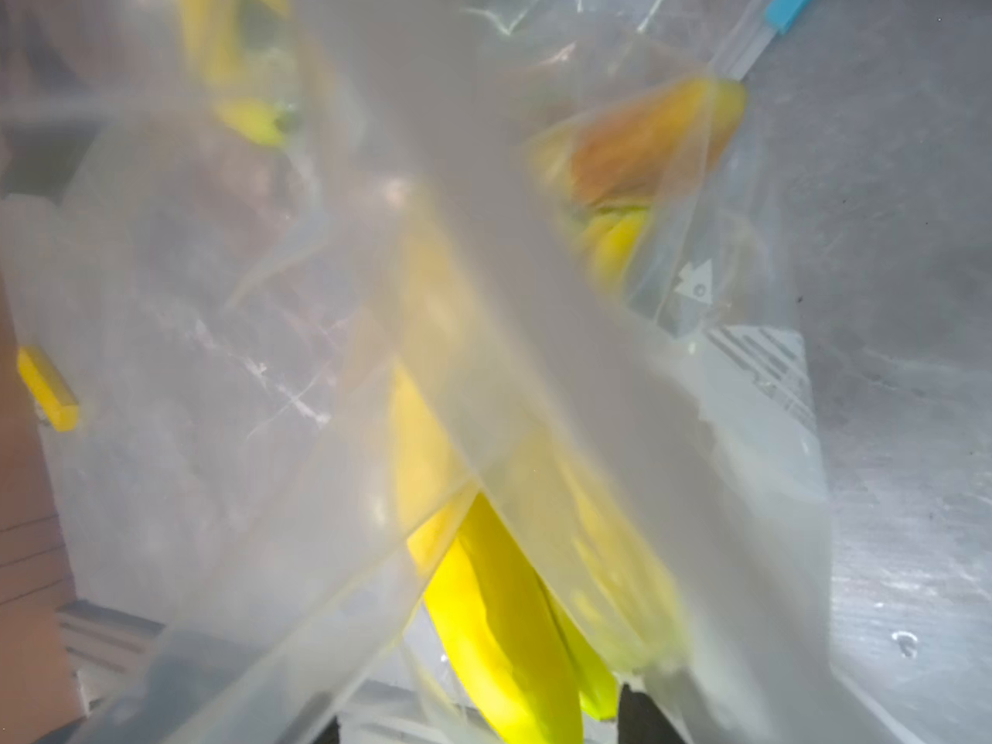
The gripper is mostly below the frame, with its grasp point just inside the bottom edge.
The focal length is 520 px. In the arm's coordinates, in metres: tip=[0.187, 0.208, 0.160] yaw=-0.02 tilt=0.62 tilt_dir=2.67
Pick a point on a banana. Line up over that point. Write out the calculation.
Banana: at (501, 655)
Where the gripper would land: (675, 491)
Gap right in the picture ≈ -0.028 m
Gap up in the picture ≈ -0.028 m
Picture right, in the arm's axes = (cos(yaw), sin(yaw)) = (cos(-0.02), sin(-0.02)) = (1.000, -0.020)
Picture up, in the arm's axes = (-sin(yaw), cos(yaw)) = (0.020, 1.000)
Move = gap right × picture right + gap up × picture up = -0.028 × (1.000, -0.020) + (-0.028) × (0.020, 1.000) = (-0.029, -0.027) m
New position = tip + move = (0.187, 0.208) + (-0.029, -0.027) = (0.158, 0.181) m
Distance to move = √((-0.029)² + (-0.027)²) = 0.040 m
Lined up before the move (within 0.02 m)? 0.040 ≥ 0.02, so no
